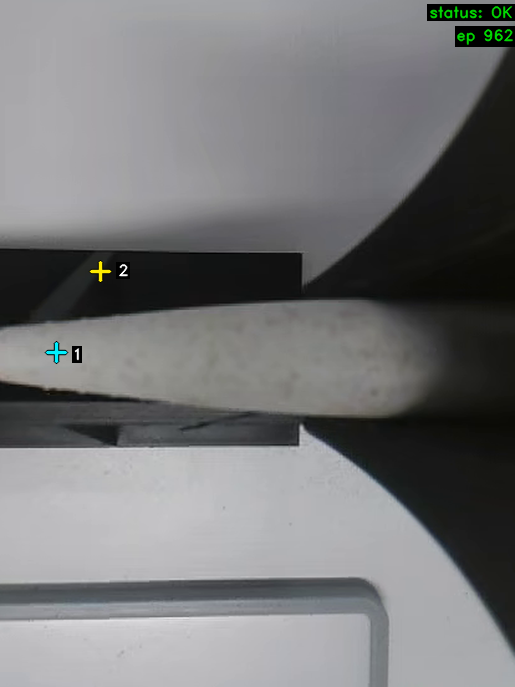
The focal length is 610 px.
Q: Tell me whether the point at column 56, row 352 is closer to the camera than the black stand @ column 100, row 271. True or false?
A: true
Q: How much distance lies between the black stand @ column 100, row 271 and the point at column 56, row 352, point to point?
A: Around 10.5 cm, point to point.
